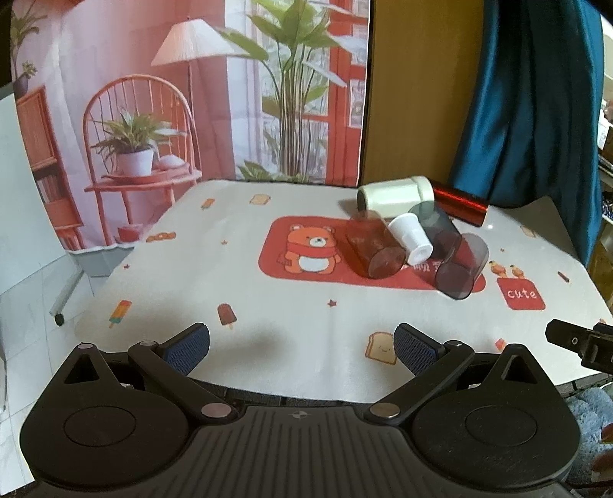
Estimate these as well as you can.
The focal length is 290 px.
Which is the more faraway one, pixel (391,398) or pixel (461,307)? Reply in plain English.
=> Comparing pixel (461,307) and pixel (391,398), the more distant object is pixel (461,307).
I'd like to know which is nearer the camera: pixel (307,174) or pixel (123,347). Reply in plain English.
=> The nearer to the camera, of pixel (307,174) and pixel (123,347), is pixel (123,347).
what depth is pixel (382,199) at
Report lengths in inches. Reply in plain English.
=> From the viewpoint of this photo, pixel (382,199) is 18.9 in away.
